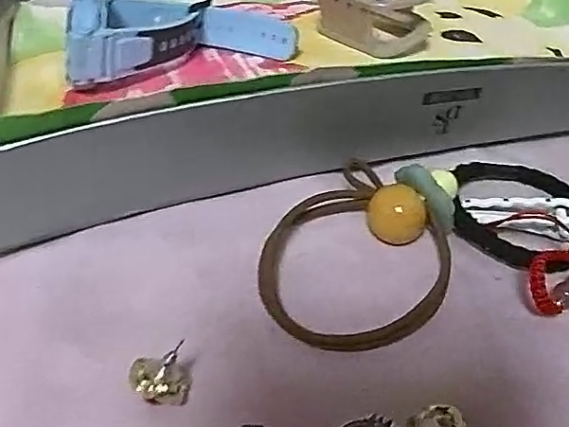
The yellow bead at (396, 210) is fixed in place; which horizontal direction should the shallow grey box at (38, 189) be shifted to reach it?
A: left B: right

B

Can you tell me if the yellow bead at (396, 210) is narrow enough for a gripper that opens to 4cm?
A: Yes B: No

A

